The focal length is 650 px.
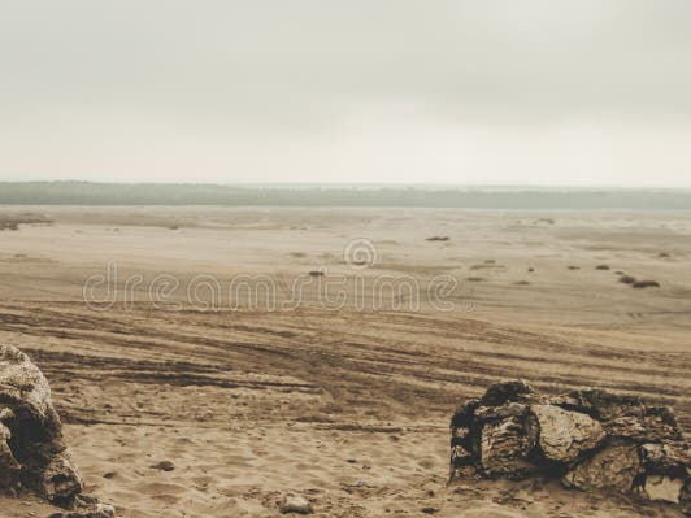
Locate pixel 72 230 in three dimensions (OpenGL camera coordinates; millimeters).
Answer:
(-16204, 1703, -37077)

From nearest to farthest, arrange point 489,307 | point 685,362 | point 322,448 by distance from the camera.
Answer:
point 322,448
point 685,362
point 489,307

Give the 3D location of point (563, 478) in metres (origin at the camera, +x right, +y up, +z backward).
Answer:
(1.91, -1.94, -5.92)

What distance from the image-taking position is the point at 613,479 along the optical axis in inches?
230

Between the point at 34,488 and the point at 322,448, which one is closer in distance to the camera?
the point at 34,488

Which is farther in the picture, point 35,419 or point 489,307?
point 489,307

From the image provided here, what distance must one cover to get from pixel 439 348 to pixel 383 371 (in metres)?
2.11

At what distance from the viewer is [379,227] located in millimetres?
49369

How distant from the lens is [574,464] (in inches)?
235

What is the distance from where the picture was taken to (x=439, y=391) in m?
9.63

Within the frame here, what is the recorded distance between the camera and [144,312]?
13846mm

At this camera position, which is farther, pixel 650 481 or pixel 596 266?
pixel 596 266

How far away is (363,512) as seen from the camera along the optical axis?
16.8 feet

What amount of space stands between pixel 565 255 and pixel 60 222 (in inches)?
1285

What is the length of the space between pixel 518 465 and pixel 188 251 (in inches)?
921

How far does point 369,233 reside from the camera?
43.8 meters

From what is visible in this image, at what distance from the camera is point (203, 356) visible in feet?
34.5

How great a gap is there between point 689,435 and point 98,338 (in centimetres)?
909

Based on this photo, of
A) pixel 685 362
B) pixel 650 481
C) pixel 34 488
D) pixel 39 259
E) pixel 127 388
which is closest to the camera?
pixel 34 488

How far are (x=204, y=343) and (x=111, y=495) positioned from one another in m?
6.48

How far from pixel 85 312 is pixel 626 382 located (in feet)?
34.1

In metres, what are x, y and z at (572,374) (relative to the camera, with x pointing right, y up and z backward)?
(3.64, -1.88, -10.89)

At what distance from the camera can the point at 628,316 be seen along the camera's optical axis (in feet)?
55.2
